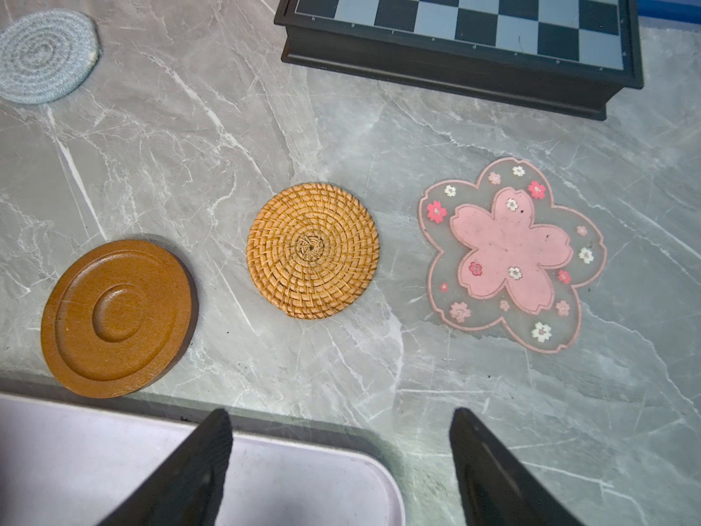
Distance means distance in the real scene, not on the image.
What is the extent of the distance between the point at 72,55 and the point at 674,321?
1.895 ft

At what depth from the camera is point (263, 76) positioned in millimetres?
284

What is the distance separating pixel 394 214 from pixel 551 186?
5.65 inches

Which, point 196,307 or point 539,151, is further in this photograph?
point 539,151

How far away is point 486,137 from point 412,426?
241 mm

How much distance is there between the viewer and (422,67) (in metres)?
0.28

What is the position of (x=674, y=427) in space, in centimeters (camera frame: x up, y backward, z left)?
(-11.1, -22.3, -23.4)

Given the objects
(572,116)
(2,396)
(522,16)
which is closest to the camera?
(2,396)

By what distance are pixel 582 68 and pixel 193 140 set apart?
345 mm

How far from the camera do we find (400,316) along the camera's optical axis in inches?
9.26

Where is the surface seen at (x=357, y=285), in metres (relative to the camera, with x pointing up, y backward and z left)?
(-0.016, -0.234, -0.005)

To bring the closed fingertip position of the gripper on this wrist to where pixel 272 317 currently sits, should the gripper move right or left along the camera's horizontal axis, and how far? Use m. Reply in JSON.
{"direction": "left", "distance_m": 0.060}

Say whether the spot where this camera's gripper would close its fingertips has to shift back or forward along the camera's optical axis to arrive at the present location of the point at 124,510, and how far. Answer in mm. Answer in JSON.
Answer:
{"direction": "back", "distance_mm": 37}

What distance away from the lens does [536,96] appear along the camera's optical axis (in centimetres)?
28.0

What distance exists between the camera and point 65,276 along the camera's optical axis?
22.1 cm

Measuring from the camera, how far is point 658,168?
275 millimetres

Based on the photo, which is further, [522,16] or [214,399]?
[522,16]

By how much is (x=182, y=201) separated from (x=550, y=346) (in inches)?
12.58

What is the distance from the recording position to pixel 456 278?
0.24 metres

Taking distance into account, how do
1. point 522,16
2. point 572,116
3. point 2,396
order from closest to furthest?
point 2,396 → point 522,16 → point 572,116

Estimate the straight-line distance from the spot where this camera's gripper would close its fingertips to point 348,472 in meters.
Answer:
0.14

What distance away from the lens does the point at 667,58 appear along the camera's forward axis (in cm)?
30.6

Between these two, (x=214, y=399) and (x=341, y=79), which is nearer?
(x=214, y=399)

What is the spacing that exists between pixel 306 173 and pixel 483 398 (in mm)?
220

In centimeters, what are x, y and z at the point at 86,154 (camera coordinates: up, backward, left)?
(9.1, -25.7, 23.9)

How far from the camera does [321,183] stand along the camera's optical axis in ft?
0.84

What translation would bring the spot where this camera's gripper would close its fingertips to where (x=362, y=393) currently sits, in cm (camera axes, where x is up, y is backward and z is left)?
(-4.1, -12.4, -1.1)
